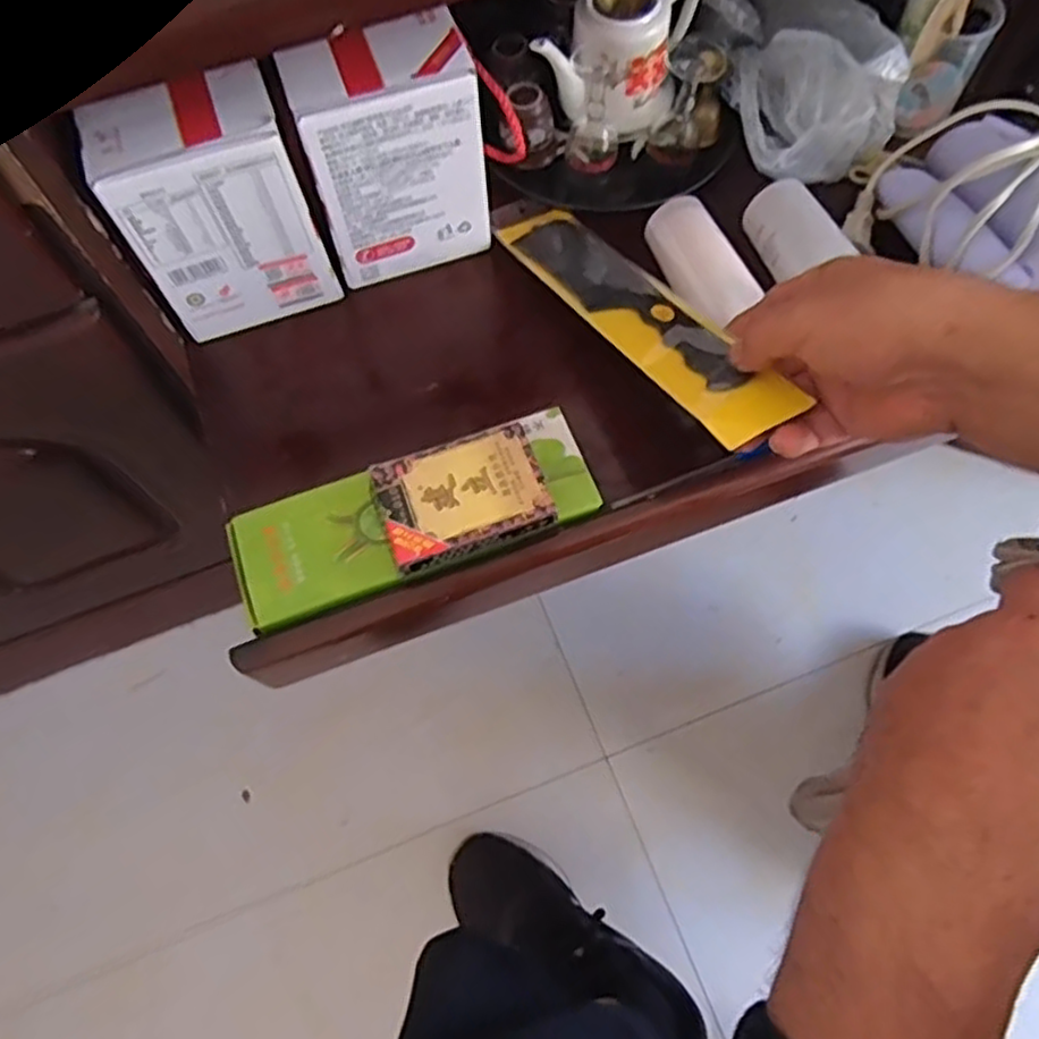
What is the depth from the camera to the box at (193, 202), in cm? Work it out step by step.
Opposite edges: (158, 84), (249, 328)
Physical size across the view ≈ 15.2 cm
Size in the image = √((249 − 158)² + (328 − 84)²) = 260 px
Focal length ≈ 780 px
Distance from the camera = focal length × physical size / size in the image = 780 × 15.2 / 260 = 45.6 cm
